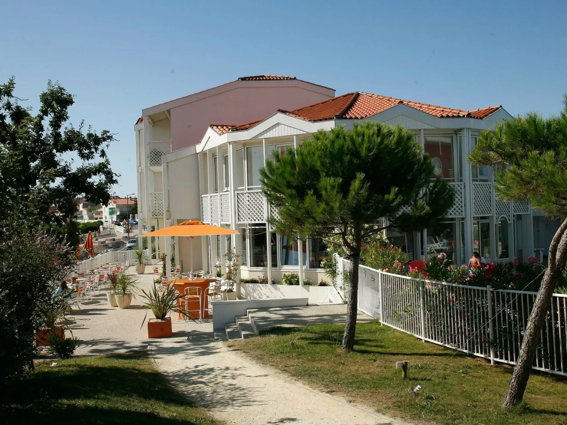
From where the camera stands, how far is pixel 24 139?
18.0m

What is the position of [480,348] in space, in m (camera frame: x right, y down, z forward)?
(3.42, 2.35, 9.02)

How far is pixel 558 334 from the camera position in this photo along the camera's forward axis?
7.68 meters

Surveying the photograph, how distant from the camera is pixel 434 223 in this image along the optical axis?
9.44 meters

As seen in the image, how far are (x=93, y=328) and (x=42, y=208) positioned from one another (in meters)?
5.10

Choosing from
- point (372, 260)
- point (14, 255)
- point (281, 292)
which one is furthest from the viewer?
point (281, 292)

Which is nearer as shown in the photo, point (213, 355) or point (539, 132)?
point (539, 132)

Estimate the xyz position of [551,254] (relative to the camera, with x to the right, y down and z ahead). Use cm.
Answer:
(331, 52, 647)

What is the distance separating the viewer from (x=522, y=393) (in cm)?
654

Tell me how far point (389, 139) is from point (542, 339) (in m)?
4.02

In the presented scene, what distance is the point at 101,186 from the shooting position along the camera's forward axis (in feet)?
65.3

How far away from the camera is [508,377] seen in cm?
797

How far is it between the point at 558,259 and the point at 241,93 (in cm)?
2206

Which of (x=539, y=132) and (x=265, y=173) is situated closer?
(x=539, y=132)

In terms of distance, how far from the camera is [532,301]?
808cm

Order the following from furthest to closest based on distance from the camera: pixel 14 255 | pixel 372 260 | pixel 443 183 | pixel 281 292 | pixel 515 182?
pixel 281 292
pixel 372 260
pixel 443 183
pixel 14 255
pixel 515 182

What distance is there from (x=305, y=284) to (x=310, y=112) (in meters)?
7.03

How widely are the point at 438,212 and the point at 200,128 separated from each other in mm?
19010

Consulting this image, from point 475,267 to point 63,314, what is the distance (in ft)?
31.0

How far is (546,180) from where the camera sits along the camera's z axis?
594 centimetres

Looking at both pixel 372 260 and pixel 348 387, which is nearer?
pixel 348 387

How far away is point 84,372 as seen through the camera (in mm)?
8640

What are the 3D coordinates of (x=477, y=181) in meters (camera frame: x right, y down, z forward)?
(6.84, -1.09, 18.44)
